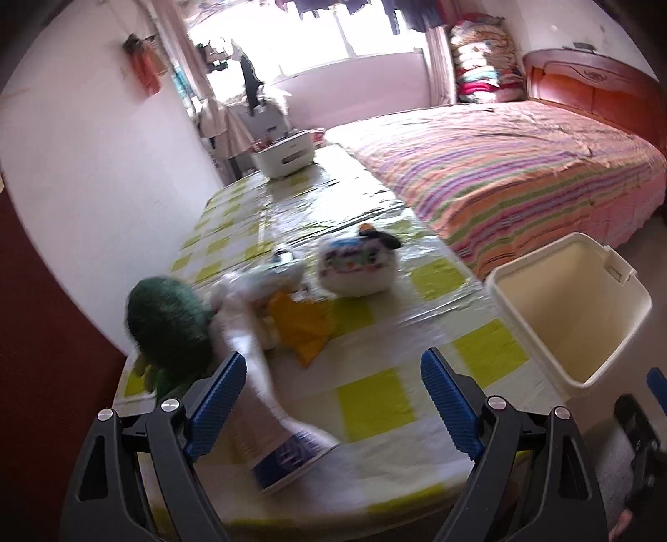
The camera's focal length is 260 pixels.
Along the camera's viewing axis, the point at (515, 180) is 15 in out.
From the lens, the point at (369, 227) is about 13 in away.
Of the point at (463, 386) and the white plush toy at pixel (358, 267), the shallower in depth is the point at (463, 386).
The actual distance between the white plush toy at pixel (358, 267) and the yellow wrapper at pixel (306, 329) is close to 3 in.
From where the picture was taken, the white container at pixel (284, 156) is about 29 in away.
